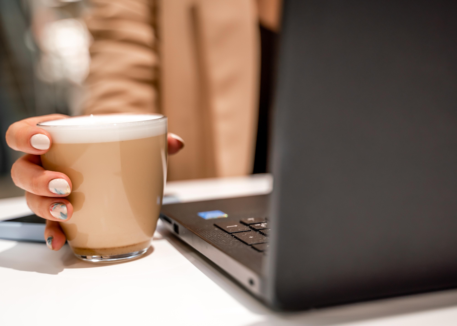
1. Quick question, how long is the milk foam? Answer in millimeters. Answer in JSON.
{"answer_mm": 83}
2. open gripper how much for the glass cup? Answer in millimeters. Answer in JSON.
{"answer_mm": 81}
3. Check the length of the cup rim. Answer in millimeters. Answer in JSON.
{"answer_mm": 86}
